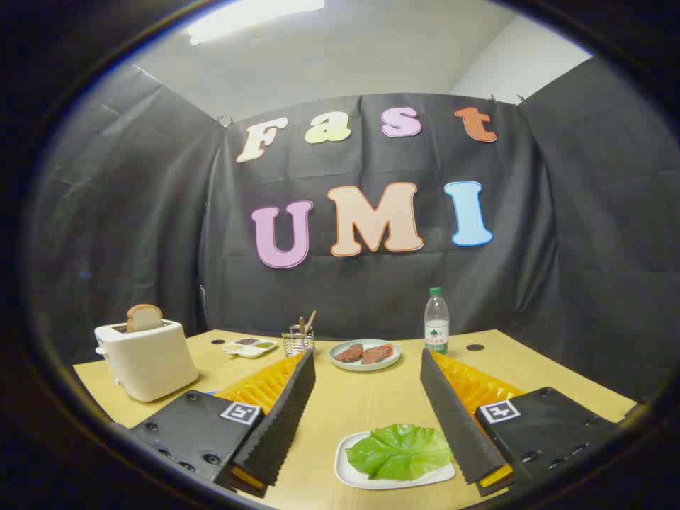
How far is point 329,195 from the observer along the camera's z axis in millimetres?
1009

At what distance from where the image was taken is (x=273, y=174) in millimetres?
1102

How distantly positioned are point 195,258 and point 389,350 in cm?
108.6

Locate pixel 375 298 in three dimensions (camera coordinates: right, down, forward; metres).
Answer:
(0.143, 0.203, 0.920)

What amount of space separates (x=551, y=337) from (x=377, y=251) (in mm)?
914

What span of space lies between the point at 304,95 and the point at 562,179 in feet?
5.185

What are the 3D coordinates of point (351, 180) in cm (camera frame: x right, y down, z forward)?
(4.4, -38.5, 99.5)

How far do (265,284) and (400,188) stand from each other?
782mm

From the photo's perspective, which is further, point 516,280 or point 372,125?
point 372,125

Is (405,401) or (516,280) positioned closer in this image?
(405,401)

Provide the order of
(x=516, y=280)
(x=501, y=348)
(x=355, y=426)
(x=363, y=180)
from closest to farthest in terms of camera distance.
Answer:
(x=355, y=426), (x=501, y=348), (x=516, y=280), (x=363, y=180)

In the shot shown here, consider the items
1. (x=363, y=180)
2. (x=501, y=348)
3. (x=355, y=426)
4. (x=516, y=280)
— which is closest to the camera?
(x=355, y=426)

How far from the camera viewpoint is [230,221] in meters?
1.128

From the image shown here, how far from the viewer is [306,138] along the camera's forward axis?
3.566ft

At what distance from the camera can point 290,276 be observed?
39.92 inches

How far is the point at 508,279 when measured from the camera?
74.6 cm

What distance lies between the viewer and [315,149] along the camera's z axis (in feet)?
3.484

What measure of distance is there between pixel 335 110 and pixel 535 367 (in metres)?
1.541

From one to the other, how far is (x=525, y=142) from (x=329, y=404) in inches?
54.83

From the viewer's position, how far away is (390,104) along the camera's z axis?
1.002 meters

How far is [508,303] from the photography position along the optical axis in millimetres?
740

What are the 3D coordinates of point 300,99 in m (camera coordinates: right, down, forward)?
(-0.310, -1.161, 1.177)
